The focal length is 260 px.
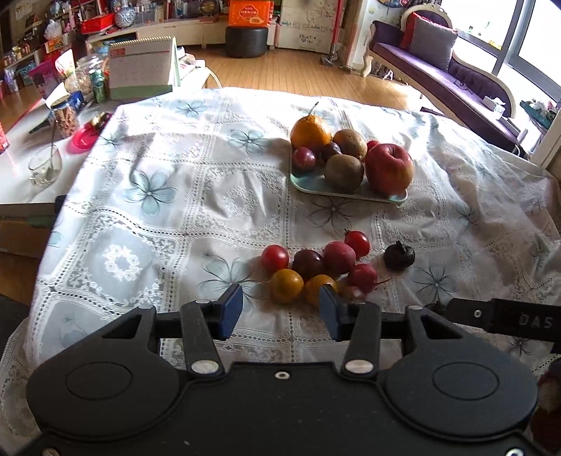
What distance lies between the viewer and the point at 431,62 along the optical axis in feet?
4.924

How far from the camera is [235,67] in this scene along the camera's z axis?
179.9cm

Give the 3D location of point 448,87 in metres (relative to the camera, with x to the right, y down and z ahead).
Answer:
(0.944, -0.811, 1.119)

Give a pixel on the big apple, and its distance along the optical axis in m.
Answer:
(389, 168), 0.340 m

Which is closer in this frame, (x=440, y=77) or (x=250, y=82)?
(x=440, y=77)

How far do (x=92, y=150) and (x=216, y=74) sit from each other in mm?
1678

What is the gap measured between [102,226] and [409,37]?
2.401 m

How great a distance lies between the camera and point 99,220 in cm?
25.9

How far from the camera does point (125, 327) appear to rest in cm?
7.5

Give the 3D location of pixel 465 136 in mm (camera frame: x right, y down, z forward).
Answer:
(533, -269, 597)

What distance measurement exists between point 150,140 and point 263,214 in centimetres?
23.7

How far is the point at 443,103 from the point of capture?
3.861 feet

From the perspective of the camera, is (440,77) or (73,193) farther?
(440,77)

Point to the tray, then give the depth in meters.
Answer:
(316, 184), 0.386 meters

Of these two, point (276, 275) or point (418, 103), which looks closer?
point (276, 275)

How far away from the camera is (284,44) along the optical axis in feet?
7.385

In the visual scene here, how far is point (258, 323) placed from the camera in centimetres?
25.7

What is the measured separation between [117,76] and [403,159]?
89.8 centimetres

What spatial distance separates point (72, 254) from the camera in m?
0.215
